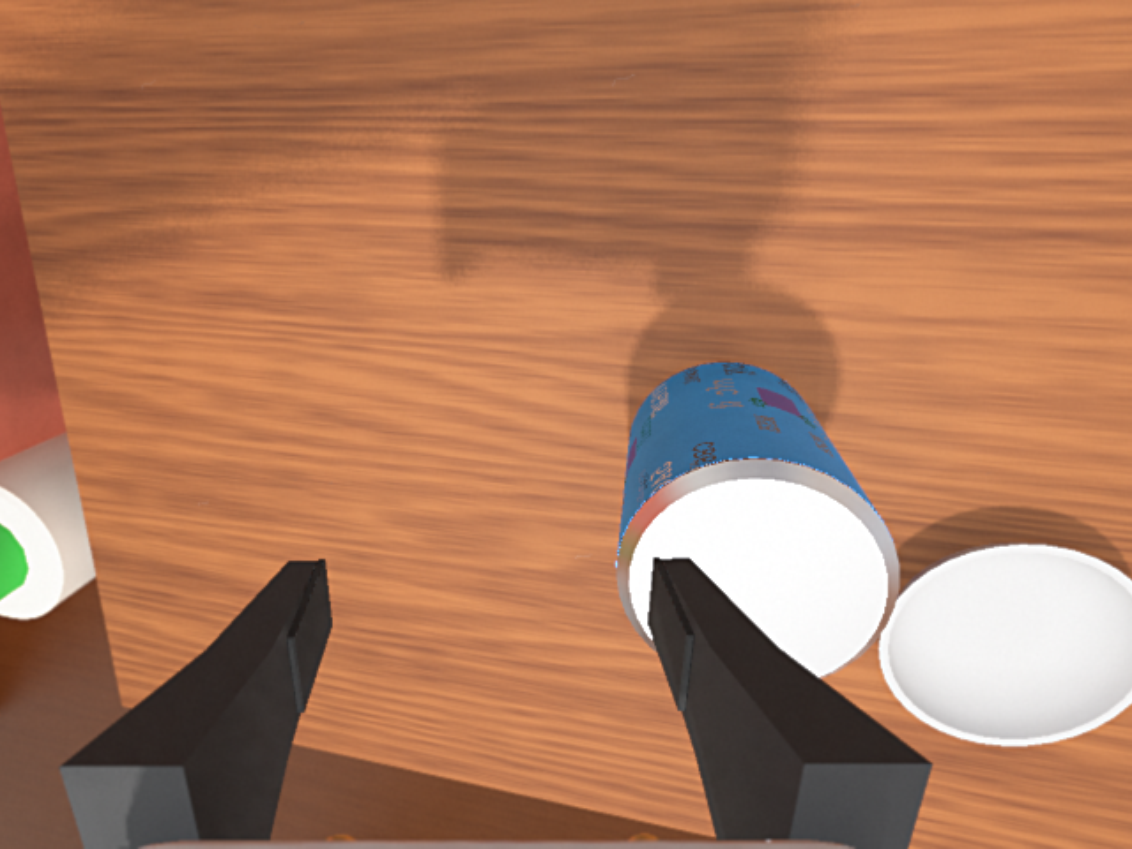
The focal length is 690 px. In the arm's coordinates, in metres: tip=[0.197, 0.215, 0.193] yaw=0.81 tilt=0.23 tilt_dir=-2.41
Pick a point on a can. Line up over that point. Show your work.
Can: pixel (756, 513)
Going straight down, the gripper lands at: (572, 381)
Gap right in the image ≈ 0.061 m
Gap up in the image ≈ -0.001 m
Image right, in the arm's axes = (cos(yaw), sin(yaw)) = (cos(0.81), sin(0.81)) = (0.689, 0.724)
Image up, in the arm's axes = (-sin(yaw), cos(yaw)) = (-0.724, 0.689)
Move = gap right * image right + gap up * image up = 0.061 * (0.689, 0.724) + (-0.001) * (-0.724, 0.689) = (0.043, 0.043) m
New position = tip + move = (0.197, 0.215) + (0.043, 0.043) = (0.240, 0.258) m
Length of the move = sqrt(0.043^2 + 0.043^2) = 0.061 m
Lined up already (within 0.02 m)? 0.061 >= 0.02, so no
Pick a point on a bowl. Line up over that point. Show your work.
Bowl: pixel (1019, 644)
Going straight down, the gripper lands at: (572, 381)
Gap right in the image ≈ 0.187 m
Gap up in the image ≈ -0.101 m
Image right, in the arm's axes = (cos(yaw), sin(yaw)) = (cos(0.81), sin(0.81)) = (0.689, 0.724)
Image up, in the arm's axes = (-sin(yaw), cos(yaw)) = (-0.724, 0.689)
Move = gap right * image right + gap up * image up = 0.187 * (0.689, 0.724) + (-0.101) * (-0.724, 0.689) = (0.202, 0.066) m
New position = tip + move = (0.197, 0.215) + (0.202, 0.066) = (0.399, 0.281) m
Length of the move = sqrt(0.202^2 + 0.066^2) = 0.213 m
Lined up already (within 0.02 m)? 0.213 >= 0.02, so no
